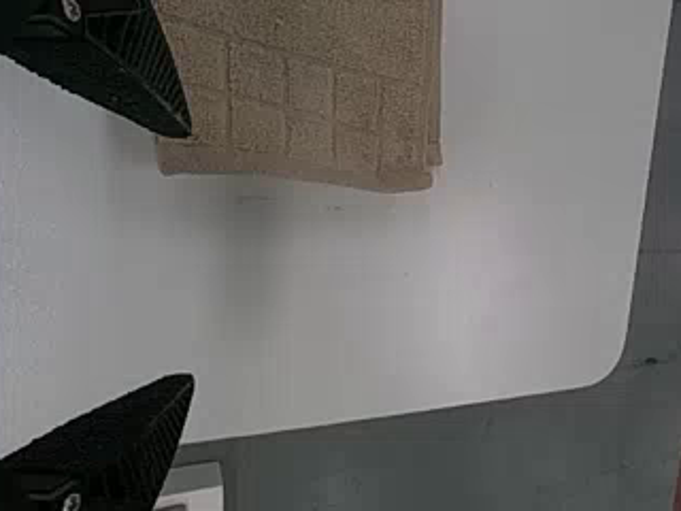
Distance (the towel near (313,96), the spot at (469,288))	16.7 cm.
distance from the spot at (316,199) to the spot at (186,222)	7.3 cm.
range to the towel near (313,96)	24.5 cm.
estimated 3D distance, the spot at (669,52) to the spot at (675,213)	55.1 cm.
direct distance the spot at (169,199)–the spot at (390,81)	13.7 cm.
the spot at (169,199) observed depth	25.1 cm.
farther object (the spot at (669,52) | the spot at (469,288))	The spot at (669,52).
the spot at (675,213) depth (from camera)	155.5 cm.
